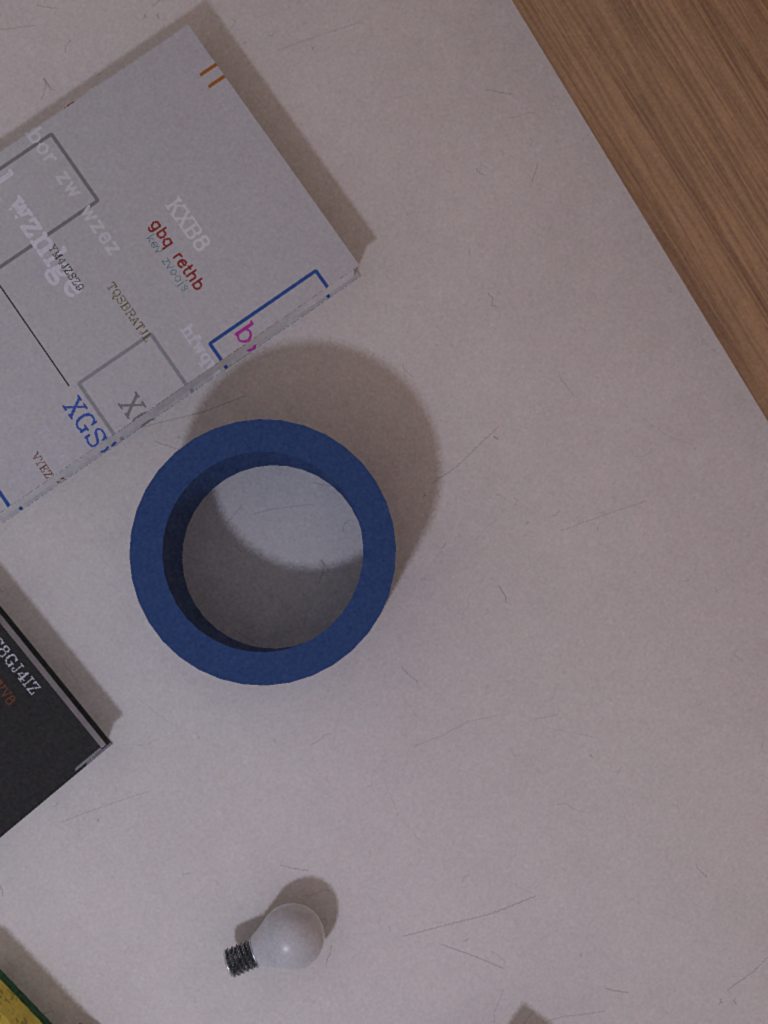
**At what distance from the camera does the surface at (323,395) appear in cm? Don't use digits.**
fifty-four centimetres

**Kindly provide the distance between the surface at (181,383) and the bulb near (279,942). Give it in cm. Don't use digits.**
twenty-two centimetres

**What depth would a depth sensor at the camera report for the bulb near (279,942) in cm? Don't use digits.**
fifty centimetres

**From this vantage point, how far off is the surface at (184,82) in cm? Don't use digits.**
fifty-three centimetres

